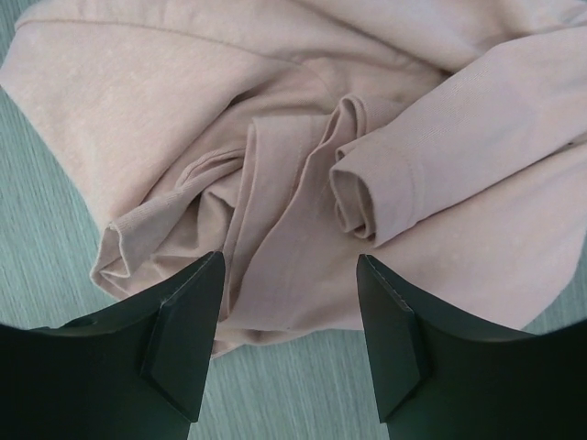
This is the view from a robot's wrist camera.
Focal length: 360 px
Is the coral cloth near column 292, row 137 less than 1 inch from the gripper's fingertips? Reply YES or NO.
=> NO
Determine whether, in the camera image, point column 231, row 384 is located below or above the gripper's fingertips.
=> below
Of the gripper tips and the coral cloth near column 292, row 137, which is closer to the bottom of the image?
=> the gripper tips
